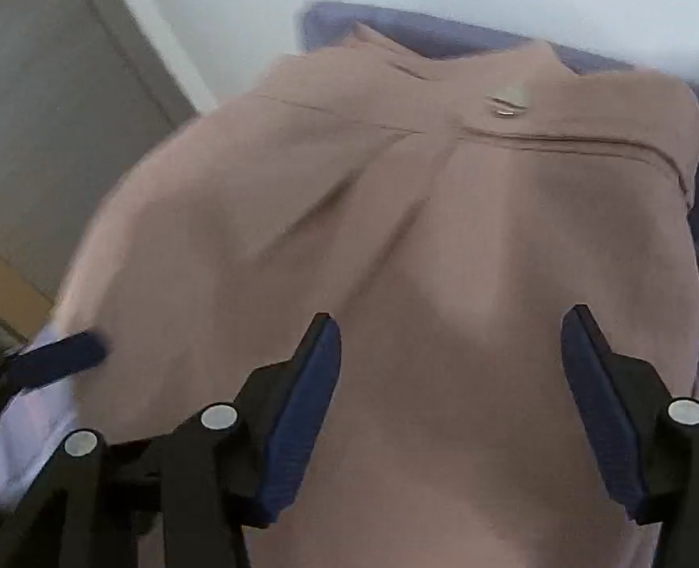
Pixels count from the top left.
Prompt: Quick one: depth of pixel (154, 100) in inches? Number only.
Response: 45.5

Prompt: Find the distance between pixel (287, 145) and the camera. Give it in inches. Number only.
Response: 8.3

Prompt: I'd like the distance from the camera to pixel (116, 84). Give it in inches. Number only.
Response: 42.2

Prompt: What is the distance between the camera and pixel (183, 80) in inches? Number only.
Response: 43.9

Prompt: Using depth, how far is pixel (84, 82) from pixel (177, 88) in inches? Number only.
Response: 10.1

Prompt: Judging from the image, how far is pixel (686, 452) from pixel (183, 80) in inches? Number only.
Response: 49.9

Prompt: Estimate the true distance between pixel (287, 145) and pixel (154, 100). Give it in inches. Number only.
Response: 44.7

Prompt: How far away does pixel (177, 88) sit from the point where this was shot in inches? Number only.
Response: 45.9

